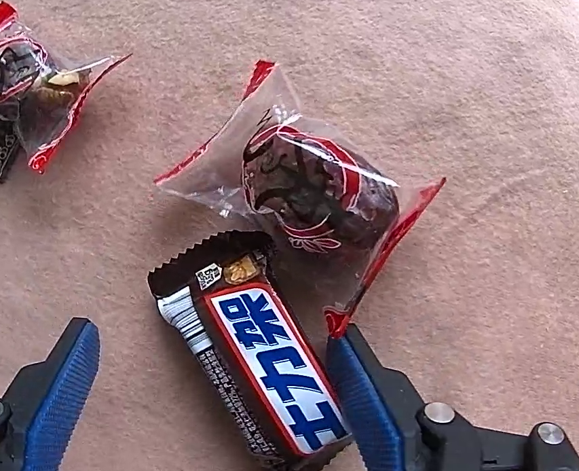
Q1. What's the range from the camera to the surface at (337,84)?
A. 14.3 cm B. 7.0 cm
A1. A. 14.3 cm

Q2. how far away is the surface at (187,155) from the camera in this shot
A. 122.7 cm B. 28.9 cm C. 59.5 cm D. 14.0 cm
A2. D. 14.0 cm

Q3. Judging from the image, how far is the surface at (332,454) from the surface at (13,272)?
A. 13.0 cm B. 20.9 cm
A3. A. 13.0 cm

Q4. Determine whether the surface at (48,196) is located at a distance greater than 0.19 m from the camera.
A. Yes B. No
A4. B. No

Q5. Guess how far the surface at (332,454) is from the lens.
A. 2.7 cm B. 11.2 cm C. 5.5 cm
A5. B. 11.2 cm

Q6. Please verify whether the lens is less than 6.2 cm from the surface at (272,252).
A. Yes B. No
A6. B. No

